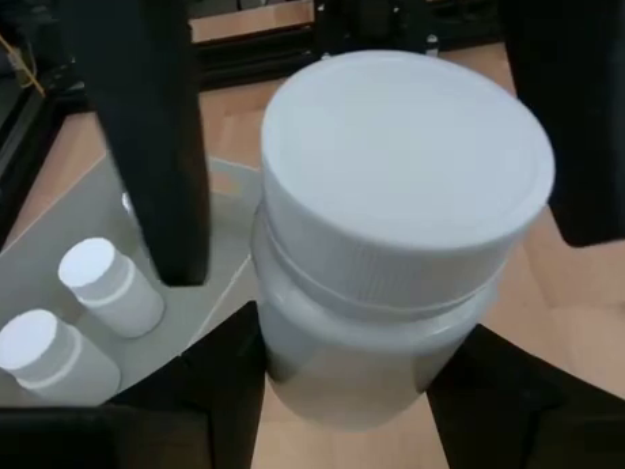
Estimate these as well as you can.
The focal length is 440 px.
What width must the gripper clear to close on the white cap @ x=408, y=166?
0.032 metres
